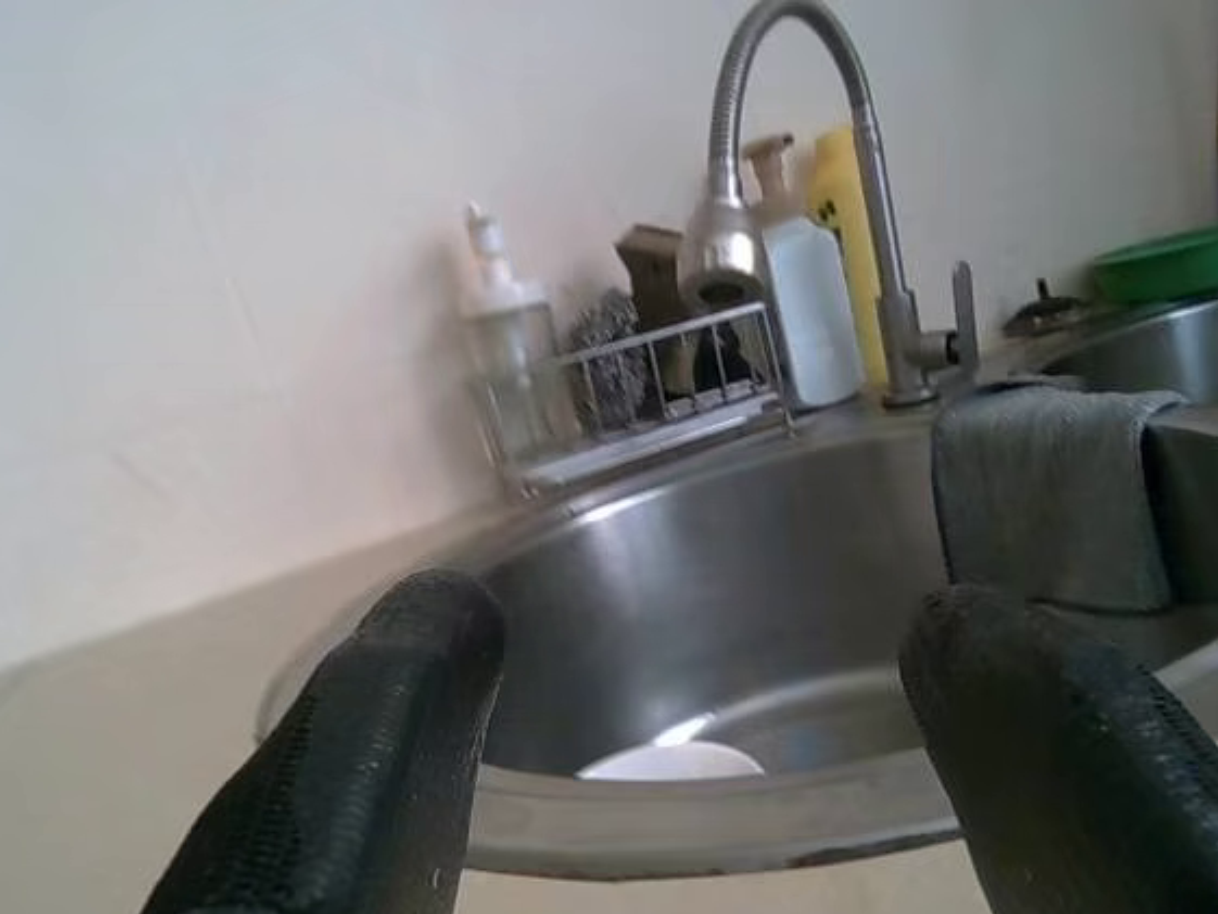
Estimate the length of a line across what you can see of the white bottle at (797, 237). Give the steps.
Actual span ≈ 18.8 cm
Opposite edges: (777, 135), (830, 404)
Span in the image = sqrt((830 - 777)^2 + (404 - 135)^2) = 274 px
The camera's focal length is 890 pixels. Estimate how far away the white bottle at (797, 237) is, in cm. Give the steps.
Depth = focal length * actual span / span in the image = 890 * 18.8 / 274 = 61.1 cm
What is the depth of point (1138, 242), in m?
0.82
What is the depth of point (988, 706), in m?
0.08
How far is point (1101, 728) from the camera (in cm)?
6.8
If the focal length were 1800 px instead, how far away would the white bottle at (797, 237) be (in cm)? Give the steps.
Depth = focal length * actual span / span in the image = 1800 * 18.8 / 274 = 123.5 cm
